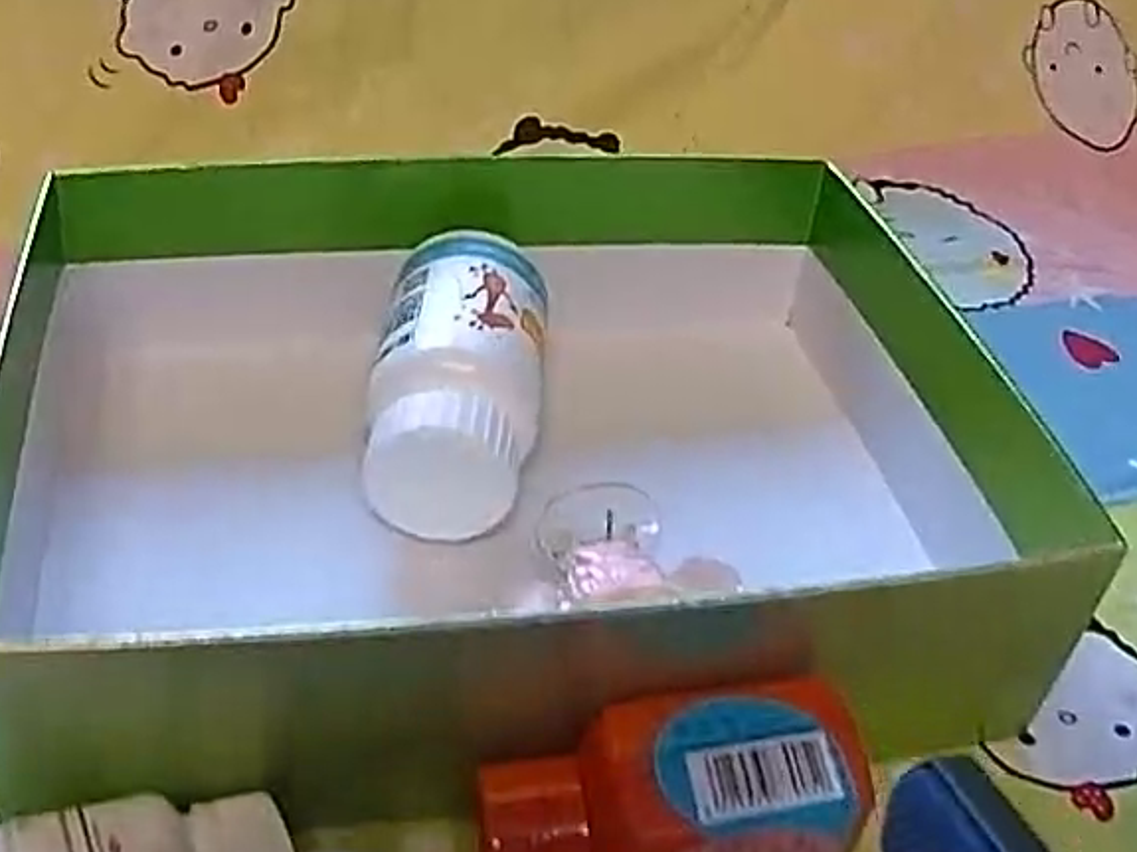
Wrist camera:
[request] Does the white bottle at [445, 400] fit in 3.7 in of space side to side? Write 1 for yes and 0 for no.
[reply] 1
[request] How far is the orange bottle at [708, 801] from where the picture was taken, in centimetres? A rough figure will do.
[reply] The distance from the camera to the orange bottle at [708, 801] is 23 cm.
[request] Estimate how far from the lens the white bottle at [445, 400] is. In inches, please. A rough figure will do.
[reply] From the lens, the white bottle at [445, 400] is about 13 in away.
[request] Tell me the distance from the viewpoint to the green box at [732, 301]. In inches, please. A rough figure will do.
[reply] The camera sees the green box at [732, 301] at a depth of 17 in.
